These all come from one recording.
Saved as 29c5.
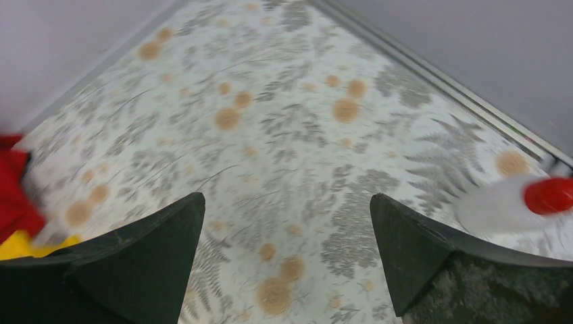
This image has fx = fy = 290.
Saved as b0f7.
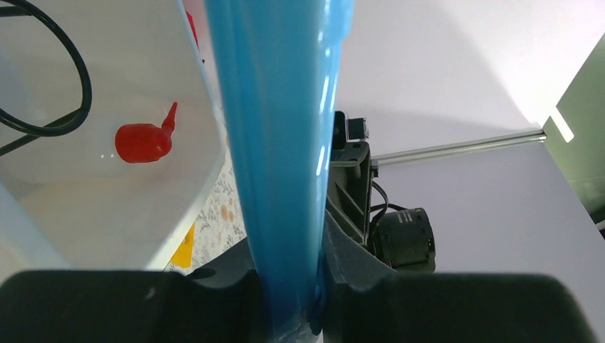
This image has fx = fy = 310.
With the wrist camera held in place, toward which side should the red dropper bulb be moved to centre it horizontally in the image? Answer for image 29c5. left
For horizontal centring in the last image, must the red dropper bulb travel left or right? right
